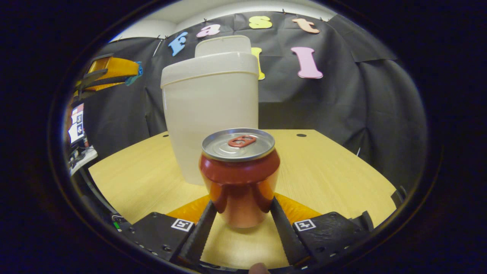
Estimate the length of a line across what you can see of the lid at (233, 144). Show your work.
Actual span ≈ 5.3 cm
Endpoints: (202, 144), (274, 144)
Apparent span = 274 - 202 = 72 px
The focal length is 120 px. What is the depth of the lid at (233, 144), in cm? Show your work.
Distance from the camera = focal length * actual span / apparent span = 120 * 5.3 / 72 = 8.8 cm
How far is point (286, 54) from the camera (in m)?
0.555
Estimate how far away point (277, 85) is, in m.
0.651
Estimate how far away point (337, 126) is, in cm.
64.4
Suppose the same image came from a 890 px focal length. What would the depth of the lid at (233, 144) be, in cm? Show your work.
Distance from the camera = focal length * actual span / apparent span = 890 * 5.3 / 72 = 65.5 cm
